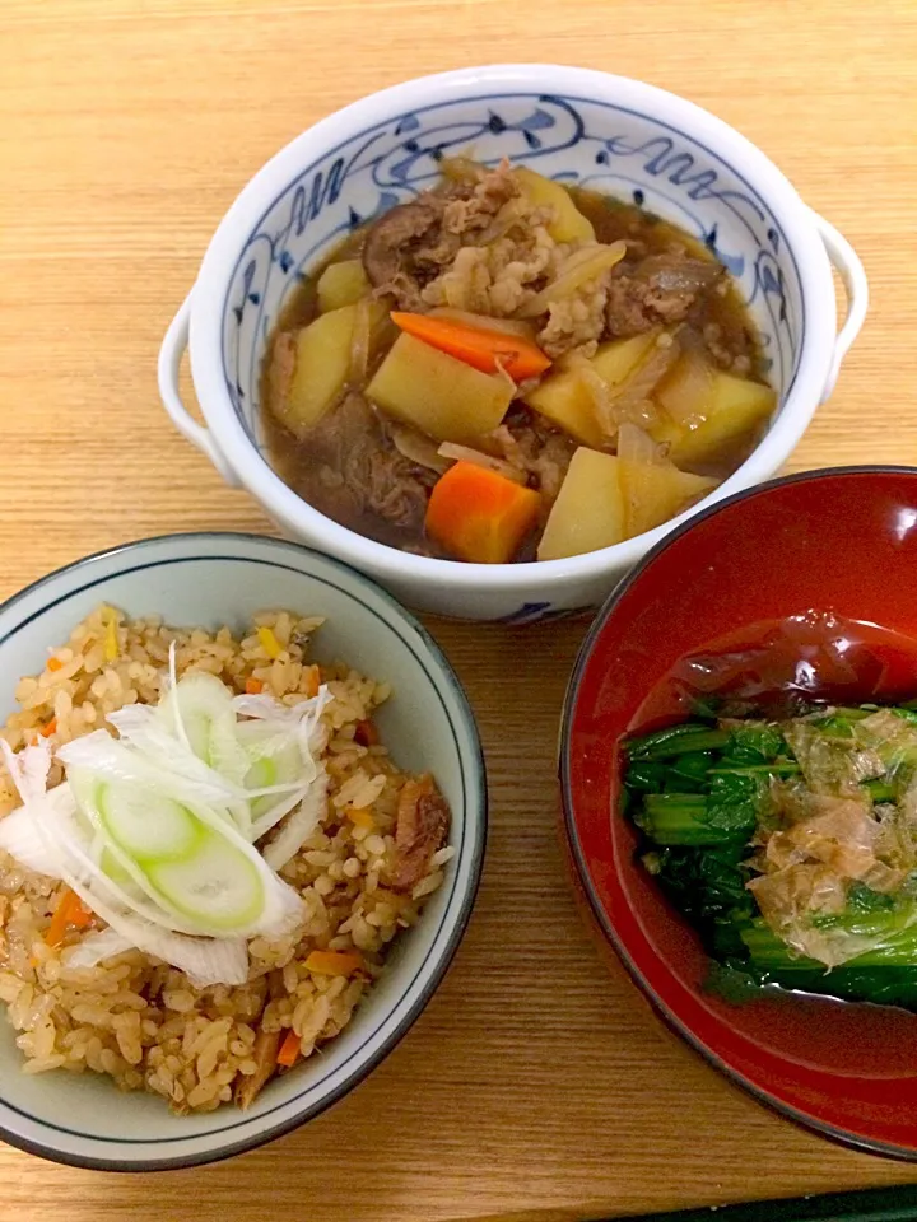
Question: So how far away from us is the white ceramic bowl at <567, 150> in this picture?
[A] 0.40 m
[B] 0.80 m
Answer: A

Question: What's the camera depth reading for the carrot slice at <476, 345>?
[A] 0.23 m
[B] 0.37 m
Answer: B

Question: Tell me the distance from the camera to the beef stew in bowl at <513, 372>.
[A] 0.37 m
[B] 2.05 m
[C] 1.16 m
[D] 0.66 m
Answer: A

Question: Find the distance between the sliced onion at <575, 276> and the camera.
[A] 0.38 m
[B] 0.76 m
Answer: A

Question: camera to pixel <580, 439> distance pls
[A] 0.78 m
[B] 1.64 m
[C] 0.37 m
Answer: C

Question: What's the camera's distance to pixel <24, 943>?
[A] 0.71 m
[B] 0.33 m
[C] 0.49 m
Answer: B

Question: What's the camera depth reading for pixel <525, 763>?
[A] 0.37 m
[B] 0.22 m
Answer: A

